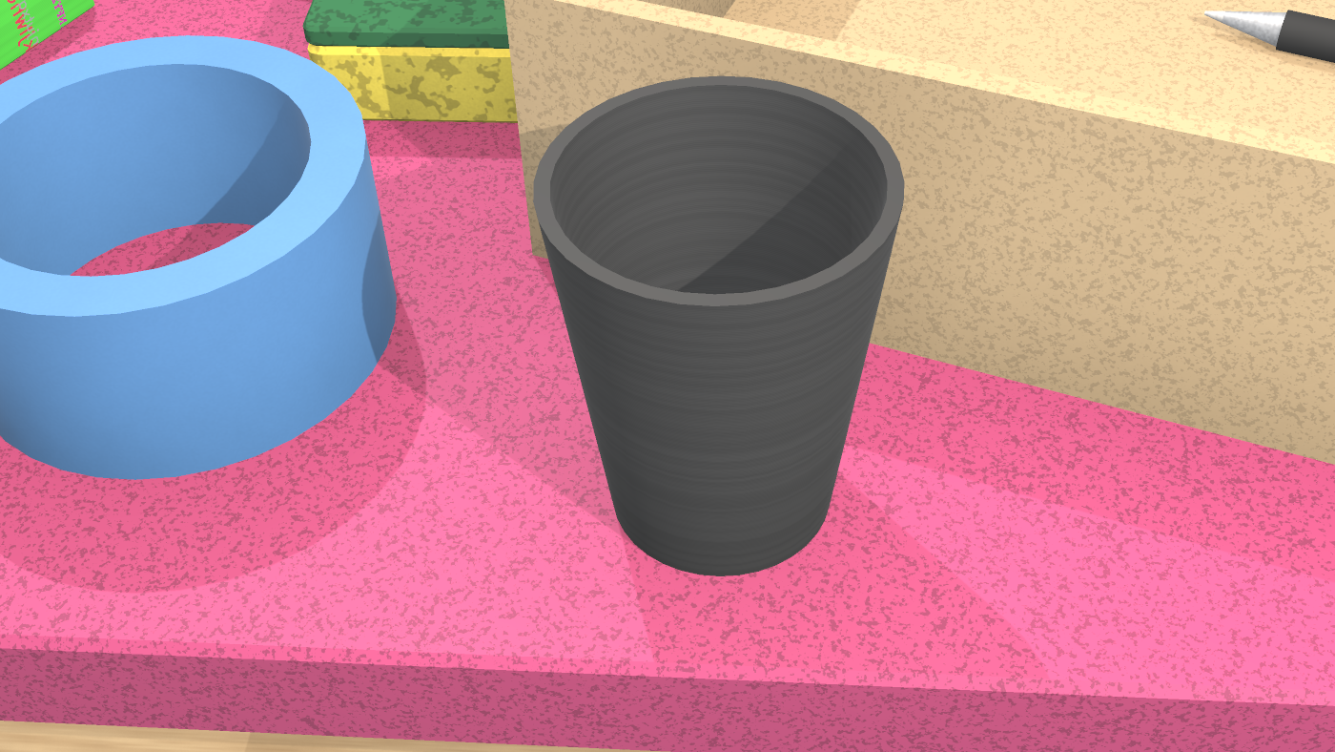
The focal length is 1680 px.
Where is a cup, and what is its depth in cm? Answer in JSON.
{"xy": [730, 370], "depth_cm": 29.0}
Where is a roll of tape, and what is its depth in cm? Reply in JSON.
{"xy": [207, 319], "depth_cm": 34.0}
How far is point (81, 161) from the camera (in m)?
0.403
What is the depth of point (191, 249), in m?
0.421
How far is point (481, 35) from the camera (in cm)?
43.4
